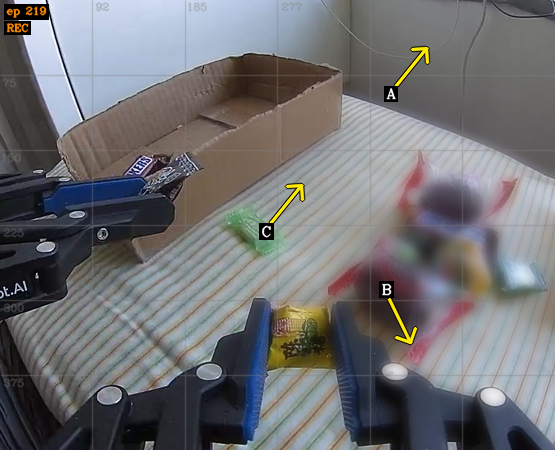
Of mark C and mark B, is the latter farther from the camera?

No

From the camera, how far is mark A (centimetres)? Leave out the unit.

56.3

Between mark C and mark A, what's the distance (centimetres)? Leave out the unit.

52.7

